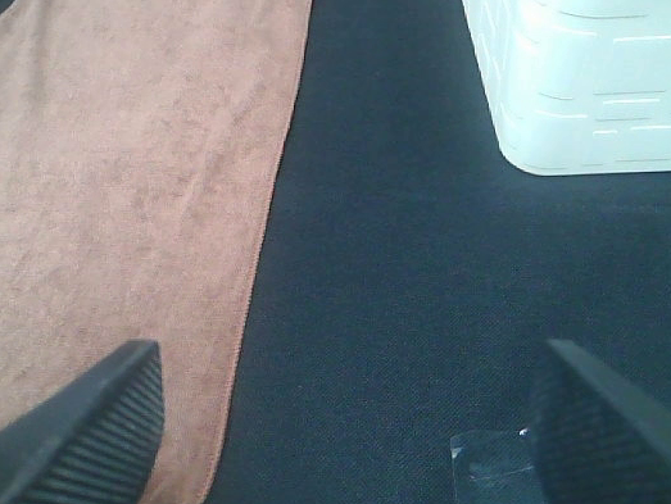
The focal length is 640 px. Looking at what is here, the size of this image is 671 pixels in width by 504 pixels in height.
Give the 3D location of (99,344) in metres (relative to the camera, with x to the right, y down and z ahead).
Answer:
(-0.143, 0.056, 0.398)

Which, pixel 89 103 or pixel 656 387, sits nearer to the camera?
pixel 656 387

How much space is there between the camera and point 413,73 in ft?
1.780

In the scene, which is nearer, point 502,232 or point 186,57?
point 502,232

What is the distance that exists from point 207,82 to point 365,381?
0.998ft

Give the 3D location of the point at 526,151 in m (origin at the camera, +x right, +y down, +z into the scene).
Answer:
(0.137, -0.072, 0.455)

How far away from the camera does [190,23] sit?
1.959 ft

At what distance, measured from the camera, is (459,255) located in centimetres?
42.7

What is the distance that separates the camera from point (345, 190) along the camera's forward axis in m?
0.466

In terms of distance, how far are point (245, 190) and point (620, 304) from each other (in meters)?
0.264

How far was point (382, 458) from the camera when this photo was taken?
1.154 ft

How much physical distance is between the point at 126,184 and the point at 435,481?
299 millimetres

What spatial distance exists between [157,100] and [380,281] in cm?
25.7

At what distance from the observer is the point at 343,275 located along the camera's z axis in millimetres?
421

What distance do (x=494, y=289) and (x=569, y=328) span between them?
0.050 m

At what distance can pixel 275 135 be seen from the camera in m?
0.504

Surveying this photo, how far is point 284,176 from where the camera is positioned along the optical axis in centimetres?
47.6

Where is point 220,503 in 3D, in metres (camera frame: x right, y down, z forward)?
(-0.060, 0.130, 0.343)

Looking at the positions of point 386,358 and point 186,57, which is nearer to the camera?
point 386,358

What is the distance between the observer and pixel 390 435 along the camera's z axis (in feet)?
1.175

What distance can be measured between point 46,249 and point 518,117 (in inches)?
13.21
